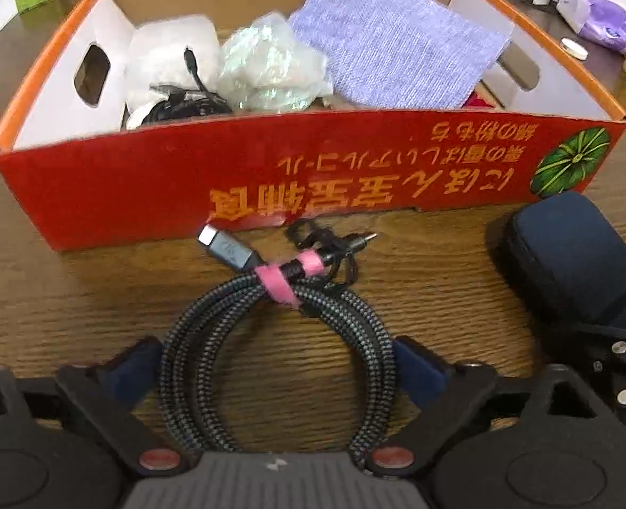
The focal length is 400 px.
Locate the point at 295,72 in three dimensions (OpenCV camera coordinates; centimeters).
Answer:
(-0.7, -9.2, 18.8)

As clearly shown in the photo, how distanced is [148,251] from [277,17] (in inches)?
5.50

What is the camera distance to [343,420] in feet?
0.487

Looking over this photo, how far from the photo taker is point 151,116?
0.644 ft

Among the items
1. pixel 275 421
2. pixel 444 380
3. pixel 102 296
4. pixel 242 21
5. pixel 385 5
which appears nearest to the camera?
pixel 444 380

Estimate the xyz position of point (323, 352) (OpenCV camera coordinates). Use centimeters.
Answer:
(0.5, 4.1, 16.4)

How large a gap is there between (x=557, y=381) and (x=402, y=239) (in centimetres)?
12.5

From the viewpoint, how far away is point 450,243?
201 mm

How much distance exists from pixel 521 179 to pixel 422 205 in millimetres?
61

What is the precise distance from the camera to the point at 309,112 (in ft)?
0.447

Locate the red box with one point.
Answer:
[308, 186]

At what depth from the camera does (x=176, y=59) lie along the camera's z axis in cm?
21.2

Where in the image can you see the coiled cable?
(276, 340)

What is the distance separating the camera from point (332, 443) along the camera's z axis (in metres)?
0.143

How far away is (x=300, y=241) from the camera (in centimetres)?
18.9

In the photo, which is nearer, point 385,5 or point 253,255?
point 253,255

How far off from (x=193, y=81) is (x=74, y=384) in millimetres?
191

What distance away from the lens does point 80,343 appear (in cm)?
15.5

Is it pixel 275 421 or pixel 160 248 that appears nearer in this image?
pixel 275 421
